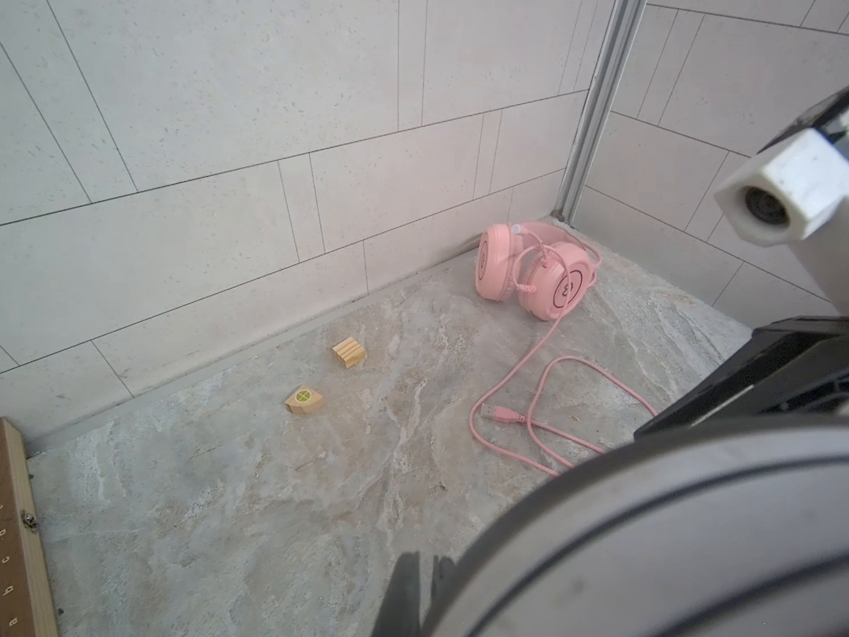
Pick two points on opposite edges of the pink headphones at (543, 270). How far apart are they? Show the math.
Actual span ~ 16.4 cm
Endpoints: (479, 246), (589, 287)
Apparent span = sqrt((589 - 479)**2 + (287 - 246)**2) = 117 px
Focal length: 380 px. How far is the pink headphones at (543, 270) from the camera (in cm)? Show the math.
Depth = focal length * actual span / apparent span = 380 * 16.4 / 117 = 53.3 cm
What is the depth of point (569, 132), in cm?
68.2
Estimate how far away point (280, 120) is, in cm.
39.4
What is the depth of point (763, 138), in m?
0.523
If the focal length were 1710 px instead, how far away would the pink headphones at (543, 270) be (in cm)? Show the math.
Depth = focal length * actual span / apparent span = 1710 * 16.4 / 117 = 239.7 cm
